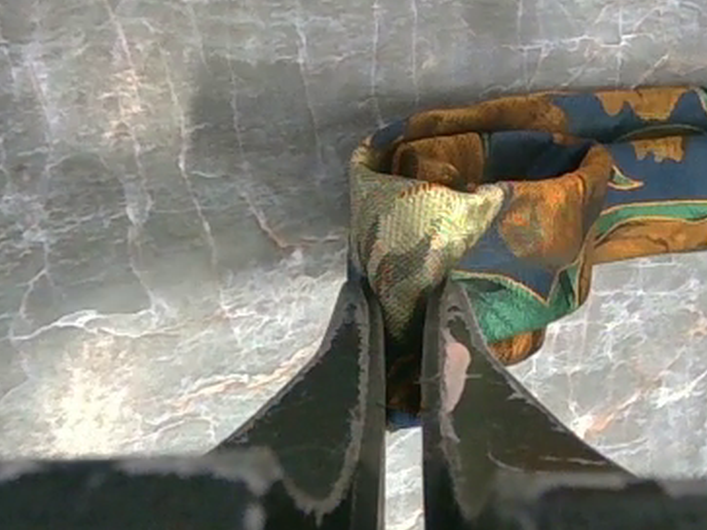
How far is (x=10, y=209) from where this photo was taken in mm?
145

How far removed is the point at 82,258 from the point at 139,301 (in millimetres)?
14

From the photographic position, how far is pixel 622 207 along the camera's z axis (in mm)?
206

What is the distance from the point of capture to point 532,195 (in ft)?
0.485

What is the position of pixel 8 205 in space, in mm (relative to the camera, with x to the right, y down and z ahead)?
(-57, -10, 144)

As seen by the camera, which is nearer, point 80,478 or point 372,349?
point 80,478

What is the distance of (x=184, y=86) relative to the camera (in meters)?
0.153

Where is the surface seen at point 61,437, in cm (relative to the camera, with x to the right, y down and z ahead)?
(-5.3, 3.1, 16.2)

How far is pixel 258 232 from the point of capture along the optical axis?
0.556ft

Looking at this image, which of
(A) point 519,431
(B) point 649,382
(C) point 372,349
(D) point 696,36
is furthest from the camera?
(B) point 649,382

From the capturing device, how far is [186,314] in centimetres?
16.7

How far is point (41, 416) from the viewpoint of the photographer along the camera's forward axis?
0.520ft

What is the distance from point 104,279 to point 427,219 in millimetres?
64

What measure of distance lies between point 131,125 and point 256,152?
2.5 centimetres

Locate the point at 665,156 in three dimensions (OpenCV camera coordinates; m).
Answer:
(0.079, -0.027, 0.207)

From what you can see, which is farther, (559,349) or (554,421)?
(559,349)

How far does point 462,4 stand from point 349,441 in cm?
12.3

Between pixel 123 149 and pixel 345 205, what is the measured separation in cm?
4.8

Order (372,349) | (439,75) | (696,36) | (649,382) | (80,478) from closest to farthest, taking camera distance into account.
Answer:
(80,478) → (372,349) → (439,75) → (696,36) → (649,382)

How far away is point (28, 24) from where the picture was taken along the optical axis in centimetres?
13.7

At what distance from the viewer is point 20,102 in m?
0.140

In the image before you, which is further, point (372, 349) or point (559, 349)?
point (559, 349)
